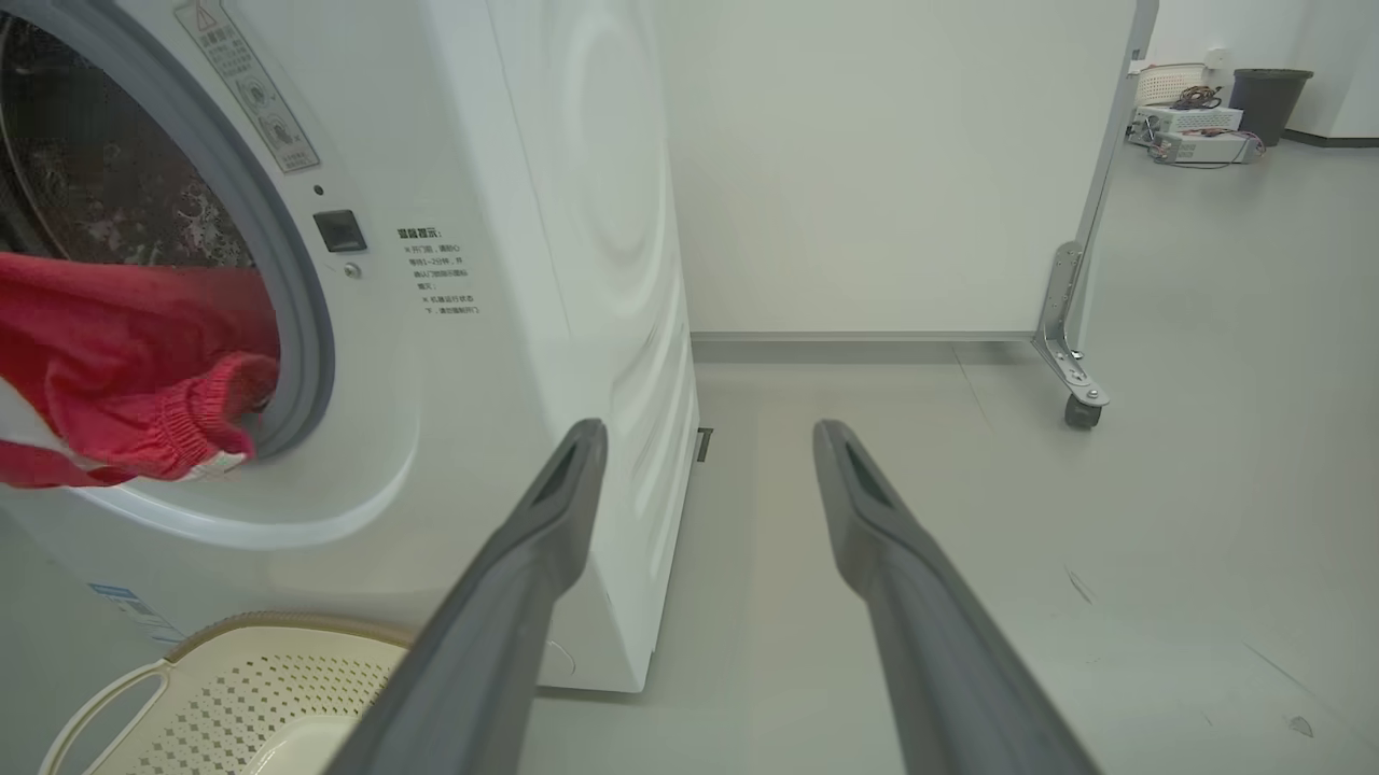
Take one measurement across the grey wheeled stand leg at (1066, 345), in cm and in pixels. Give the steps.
True size ≈ 26.9 cm
Edges: (1054, 266), (1080, 428)
Size in pixels = √((1080 - 1054)² + (428 - 266)²) = 164 px
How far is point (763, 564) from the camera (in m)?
0.677
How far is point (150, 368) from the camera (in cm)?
33.6
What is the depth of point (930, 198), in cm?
81.3
